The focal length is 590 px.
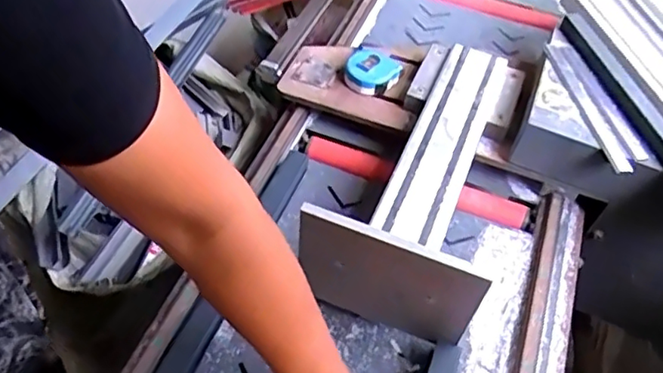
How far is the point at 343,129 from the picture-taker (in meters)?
0.845

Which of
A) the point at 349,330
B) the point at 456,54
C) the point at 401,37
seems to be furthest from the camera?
the point at 401,37

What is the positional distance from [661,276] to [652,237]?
7.6 centimetres

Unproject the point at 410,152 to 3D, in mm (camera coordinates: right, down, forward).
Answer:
(95, -41, 709)

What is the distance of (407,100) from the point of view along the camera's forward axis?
32.00 inches

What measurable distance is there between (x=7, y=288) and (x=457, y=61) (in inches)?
24.79

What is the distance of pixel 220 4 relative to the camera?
1.070m

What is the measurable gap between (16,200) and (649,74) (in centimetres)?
86.7

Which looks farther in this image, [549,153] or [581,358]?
[581,358]

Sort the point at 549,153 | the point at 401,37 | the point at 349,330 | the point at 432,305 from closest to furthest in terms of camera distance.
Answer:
the point at 432,305, the point at 349,330, the point at 549,153, the point at 401,37

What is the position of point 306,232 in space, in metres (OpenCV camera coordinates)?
(-0.024, 0.044, 0.569)

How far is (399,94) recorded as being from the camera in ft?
2.790

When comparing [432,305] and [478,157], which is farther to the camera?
[478,157]

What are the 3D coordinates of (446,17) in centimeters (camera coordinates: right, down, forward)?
(20.2, -29.6, 103.7)

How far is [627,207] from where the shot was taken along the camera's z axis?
2.407 feet

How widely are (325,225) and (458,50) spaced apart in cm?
42.1

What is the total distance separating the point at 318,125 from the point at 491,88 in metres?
0.251

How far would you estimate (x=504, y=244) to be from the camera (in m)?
0.740

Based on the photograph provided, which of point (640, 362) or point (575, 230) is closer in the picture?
point (575, 230)

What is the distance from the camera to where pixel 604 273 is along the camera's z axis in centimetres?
84.4

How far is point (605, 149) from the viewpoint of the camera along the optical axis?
69.6 centimetres

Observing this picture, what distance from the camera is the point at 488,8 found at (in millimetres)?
1109

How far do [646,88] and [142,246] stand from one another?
0.691 m
